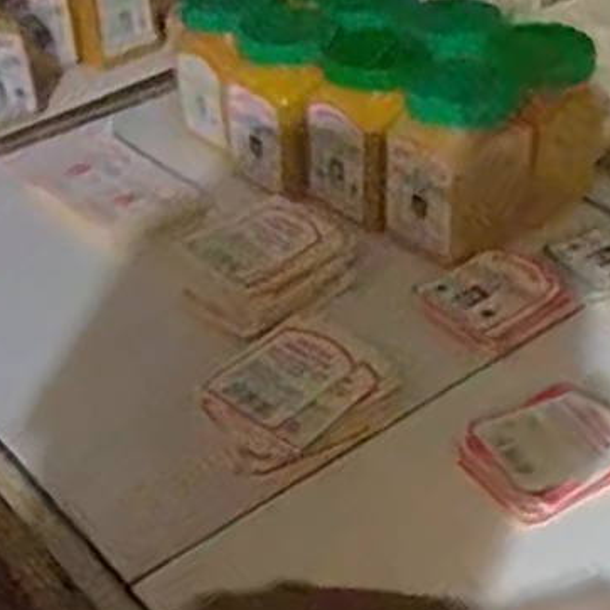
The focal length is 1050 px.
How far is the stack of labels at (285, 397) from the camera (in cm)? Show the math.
Edges: (226, 448), (372, 351)
True size ≈ 9.3 cm
Size in pixels = √((372 - 226)² + (448 - 351)²) = 175 px
Depth = focal length · true size / size in pixels = 1050 · 9.3 / 175 = 55.8 cm
